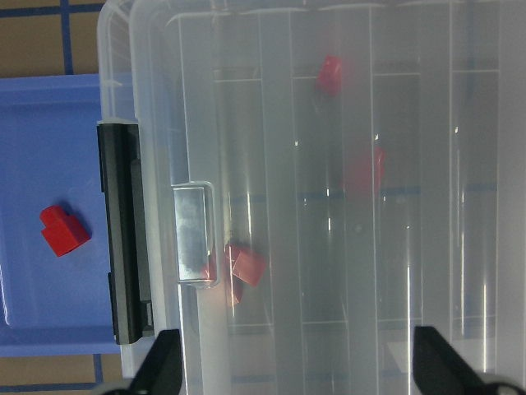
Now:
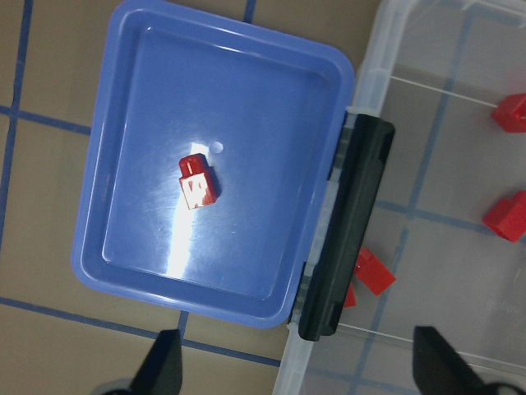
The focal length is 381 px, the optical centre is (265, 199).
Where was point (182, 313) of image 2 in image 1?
[94, 356]
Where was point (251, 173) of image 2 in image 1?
hidden
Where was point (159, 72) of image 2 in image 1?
[6, 143]
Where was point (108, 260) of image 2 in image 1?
[11, 325]
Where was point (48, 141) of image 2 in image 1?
out of view
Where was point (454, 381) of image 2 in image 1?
on the gripper
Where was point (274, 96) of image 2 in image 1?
hidden
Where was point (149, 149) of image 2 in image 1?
[17, 213]
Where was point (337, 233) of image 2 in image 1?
[116, 236]
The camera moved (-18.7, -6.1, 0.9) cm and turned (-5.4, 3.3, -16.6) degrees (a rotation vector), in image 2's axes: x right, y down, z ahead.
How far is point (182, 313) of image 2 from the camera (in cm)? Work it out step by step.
Same point in image 1: (94, 356)
Lens distortion: small
With the camera's turn undone = (94, 356) rotated by (5.4, -3.3, 16.6) degrees = (39, 262)
Parallax in x = 39 - 182 = -143 px
Pixels from centre = 39 - 265 = -226 px
Depth = (focal length * move right - pixels from centre * move ahead) / parallax = (381 * (-18.7) - (-226) * 0.9) / (-143) = (-7124.7 - (-203.4)) / (-143) = -6921.3 / (-143) = 48.4 cm
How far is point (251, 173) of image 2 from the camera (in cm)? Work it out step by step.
Same point in image 1: hidden, so can't triangulate
Estimated depth: about 44.9 cm
